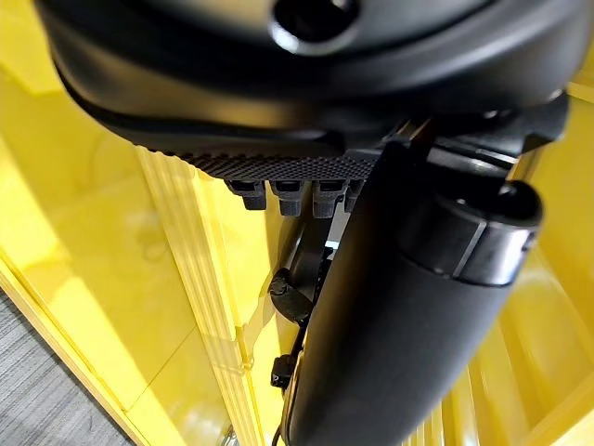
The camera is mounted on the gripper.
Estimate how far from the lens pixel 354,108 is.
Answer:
5 cm
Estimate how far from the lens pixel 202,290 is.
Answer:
33 cm
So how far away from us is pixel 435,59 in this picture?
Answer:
5 cm
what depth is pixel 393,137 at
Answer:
6 cm
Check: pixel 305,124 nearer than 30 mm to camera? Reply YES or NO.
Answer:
NO
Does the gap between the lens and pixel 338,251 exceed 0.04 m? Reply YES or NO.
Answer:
YES
